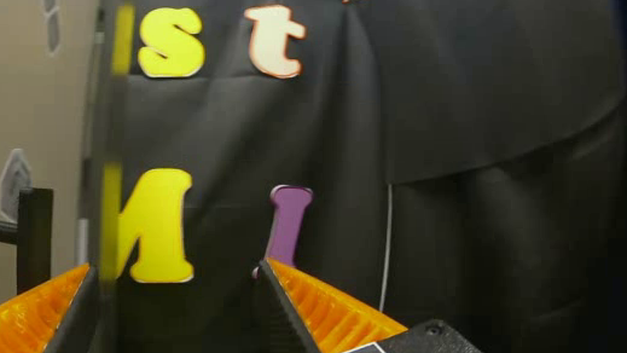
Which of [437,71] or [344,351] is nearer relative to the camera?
[344,351]

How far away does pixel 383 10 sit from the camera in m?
1.034

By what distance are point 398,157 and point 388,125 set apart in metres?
0.115

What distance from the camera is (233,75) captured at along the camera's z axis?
895mm

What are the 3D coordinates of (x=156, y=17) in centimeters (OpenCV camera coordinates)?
(-38.2, -47.5, 80.7)

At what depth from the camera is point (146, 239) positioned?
0.761 m

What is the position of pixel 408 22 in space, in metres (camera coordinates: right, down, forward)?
(0.329, -0.476, 0.953)

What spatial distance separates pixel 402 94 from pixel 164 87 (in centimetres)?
66.3

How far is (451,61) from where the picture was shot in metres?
0.844

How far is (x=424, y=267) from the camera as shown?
0.921m

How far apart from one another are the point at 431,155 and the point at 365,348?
2.949 feet

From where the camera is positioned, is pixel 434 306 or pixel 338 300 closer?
pixel 338 300

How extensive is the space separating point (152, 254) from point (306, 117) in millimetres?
557

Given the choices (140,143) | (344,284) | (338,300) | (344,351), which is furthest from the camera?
(344,284)

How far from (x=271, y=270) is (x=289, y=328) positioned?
0.038 meters

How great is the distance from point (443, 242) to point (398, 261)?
18.2cm

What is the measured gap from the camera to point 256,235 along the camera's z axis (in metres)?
0.898

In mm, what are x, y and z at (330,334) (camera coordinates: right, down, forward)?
(11, 56, 106)

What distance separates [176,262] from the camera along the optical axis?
2.599ft

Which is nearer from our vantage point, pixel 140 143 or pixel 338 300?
pixel 338 300

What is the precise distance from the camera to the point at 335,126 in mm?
1032

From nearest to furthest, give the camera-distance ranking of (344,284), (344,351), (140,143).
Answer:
1. (344,351)
2. (140,143)
3. (344,284)

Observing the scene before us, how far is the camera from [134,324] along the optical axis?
0.736 metres
